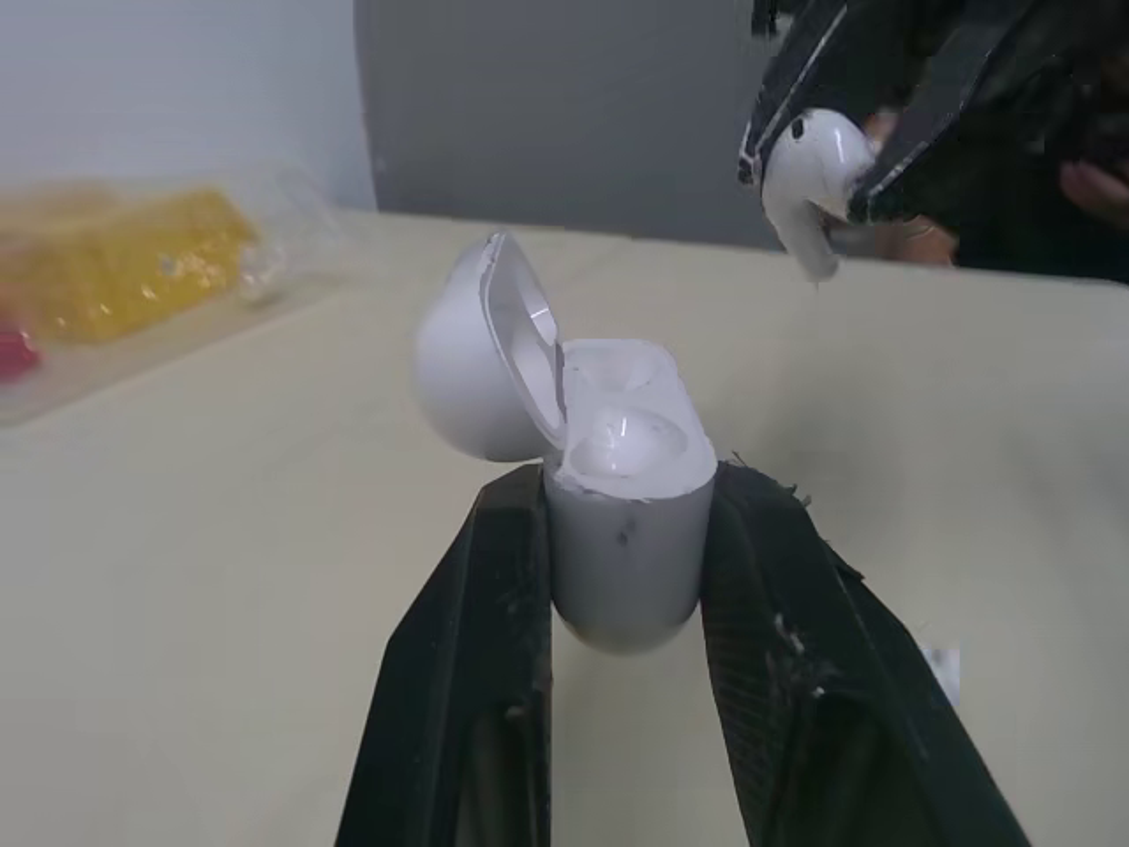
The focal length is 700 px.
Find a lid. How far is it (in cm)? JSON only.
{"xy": [487, 348], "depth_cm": 7.8}
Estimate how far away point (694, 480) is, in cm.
7.8
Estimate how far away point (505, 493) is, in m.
0.082
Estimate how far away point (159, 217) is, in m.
0.450
